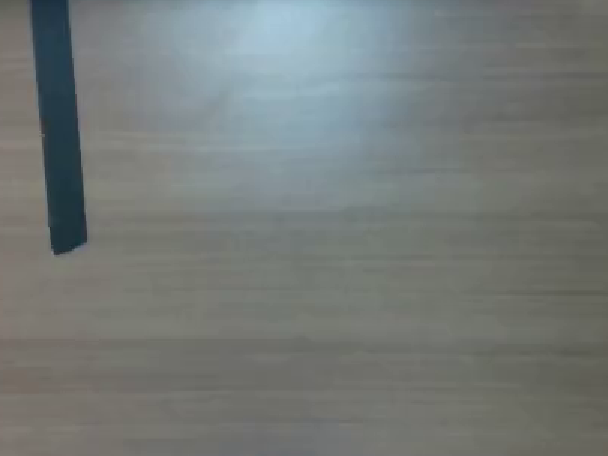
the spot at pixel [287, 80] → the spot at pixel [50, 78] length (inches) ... 5.6
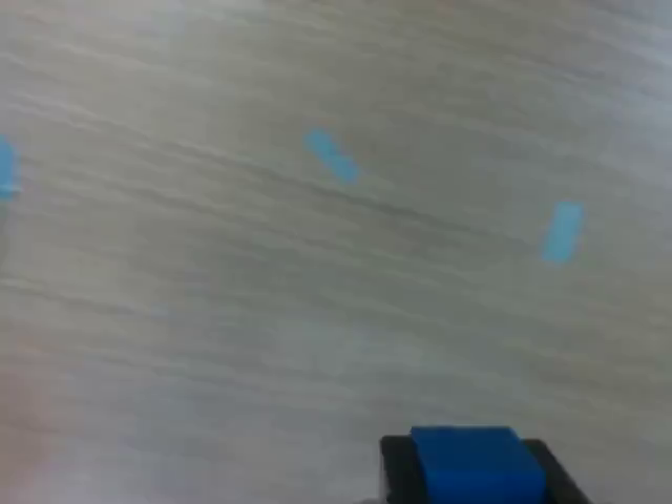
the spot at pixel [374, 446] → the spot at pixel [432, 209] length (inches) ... 4.3
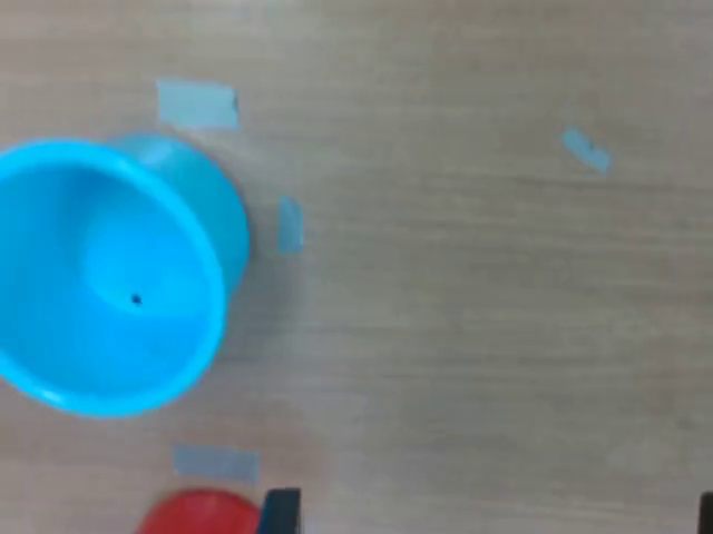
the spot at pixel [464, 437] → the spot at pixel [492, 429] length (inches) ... 0.6
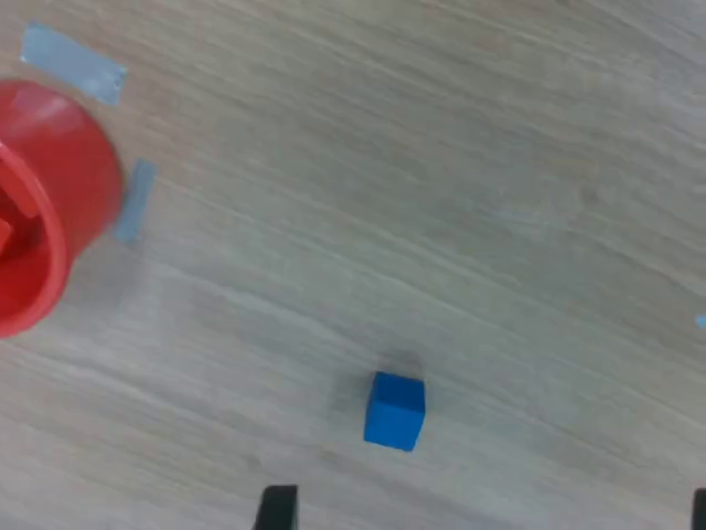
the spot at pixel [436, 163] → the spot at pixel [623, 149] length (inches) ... 3.0
